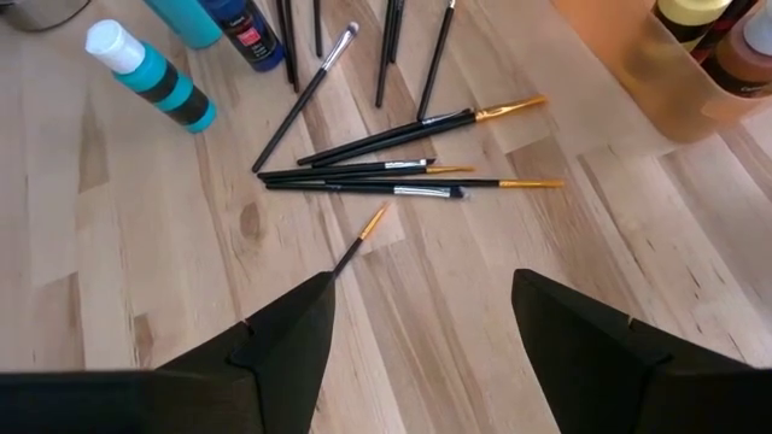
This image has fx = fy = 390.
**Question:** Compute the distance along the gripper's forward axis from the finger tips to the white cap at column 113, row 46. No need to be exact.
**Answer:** 17 cm

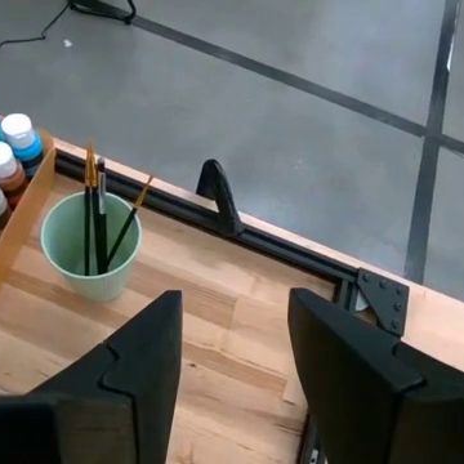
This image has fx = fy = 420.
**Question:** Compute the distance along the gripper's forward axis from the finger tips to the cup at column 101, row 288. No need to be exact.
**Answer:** 24 cm

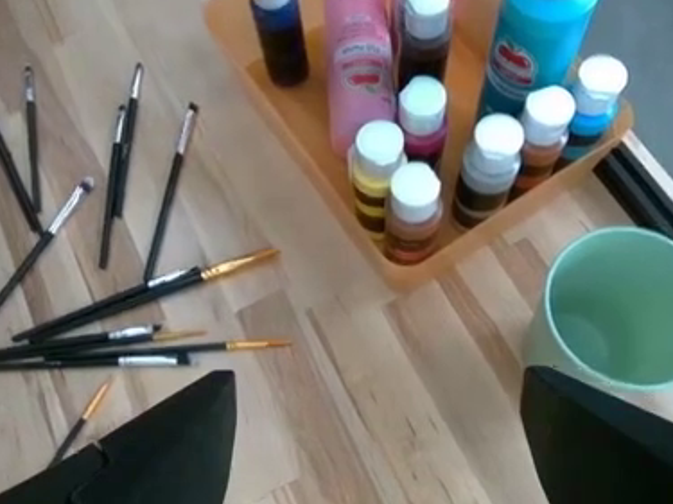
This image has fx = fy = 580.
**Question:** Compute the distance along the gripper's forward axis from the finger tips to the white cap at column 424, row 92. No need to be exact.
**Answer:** 26 cm

